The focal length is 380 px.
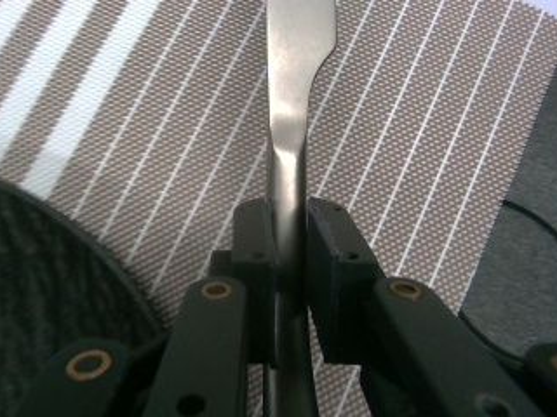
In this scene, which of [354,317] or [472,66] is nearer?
[354,317]

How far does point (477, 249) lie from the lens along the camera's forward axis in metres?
0.147

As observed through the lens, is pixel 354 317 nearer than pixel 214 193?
Yes

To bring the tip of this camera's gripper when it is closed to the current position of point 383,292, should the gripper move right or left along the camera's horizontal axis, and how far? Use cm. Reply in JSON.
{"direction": "right", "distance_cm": 1.9}

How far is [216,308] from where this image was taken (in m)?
0.066

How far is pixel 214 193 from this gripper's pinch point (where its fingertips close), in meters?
0.038

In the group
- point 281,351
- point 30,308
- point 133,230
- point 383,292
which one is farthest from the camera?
point 133,230

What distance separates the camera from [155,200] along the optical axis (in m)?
0.136

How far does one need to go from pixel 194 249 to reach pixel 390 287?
8.1 centimetres

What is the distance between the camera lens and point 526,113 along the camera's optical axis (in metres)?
0.156

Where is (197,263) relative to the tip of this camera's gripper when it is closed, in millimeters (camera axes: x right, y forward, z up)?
(-30, 23, -13)

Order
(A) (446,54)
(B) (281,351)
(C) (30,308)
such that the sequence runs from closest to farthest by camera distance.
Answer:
1. (B) (281,351)
2. (C) (30,308)
3. (A) (446,54)

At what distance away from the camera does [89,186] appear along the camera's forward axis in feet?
0.441

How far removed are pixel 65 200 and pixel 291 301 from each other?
9.3cm

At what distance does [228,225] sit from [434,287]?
79mm

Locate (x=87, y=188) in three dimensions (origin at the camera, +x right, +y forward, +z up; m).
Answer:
(-0.070, 0.134, 0.007)

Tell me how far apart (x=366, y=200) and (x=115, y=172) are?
0.094 meters

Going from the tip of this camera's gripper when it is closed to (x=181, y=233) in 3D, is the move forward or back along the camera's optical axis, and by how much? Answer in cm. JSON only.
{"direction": "forward", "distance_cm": 2.3}

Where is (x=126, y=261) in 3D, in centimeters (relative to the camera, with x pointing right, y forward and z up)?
(-5.5, 13.3, -1.9)

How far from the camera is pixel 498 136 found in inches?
6.04

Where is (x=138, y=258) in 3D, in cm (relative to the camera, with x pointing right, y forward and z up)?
(-5.1, 13.3, -1.8)

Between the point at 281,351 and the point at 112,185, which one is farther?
the point at 112,185

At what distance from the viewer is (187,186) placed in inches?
5.44

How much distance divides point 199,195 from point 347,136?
0.061m

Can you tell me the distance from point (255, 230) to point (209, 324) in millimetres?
30

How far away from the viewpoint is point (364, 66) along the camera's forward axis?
0.498 feet

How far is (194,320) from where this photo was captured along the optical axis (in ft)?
0.204
